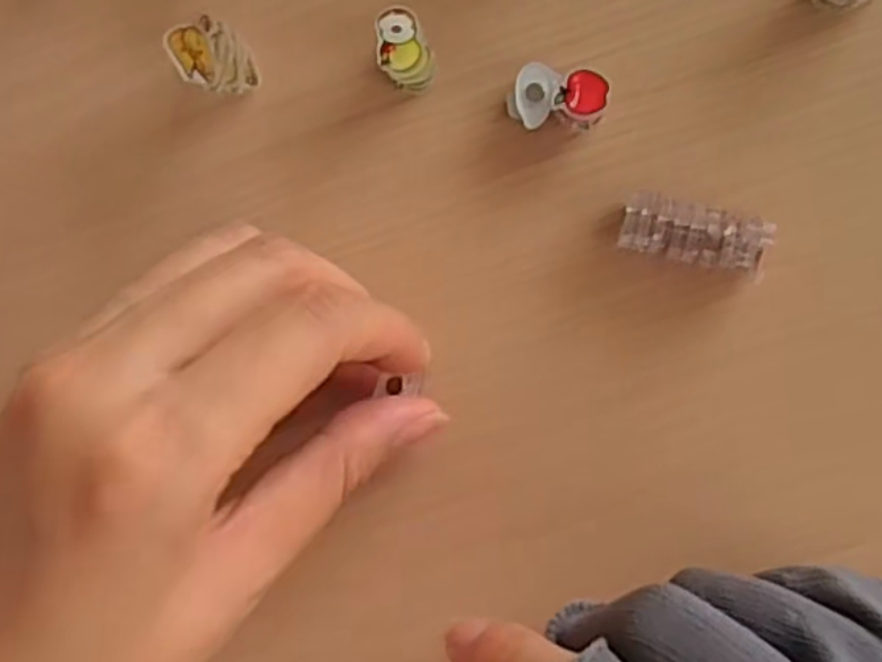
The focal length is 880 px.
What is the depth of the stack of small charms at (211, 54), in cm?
22.2
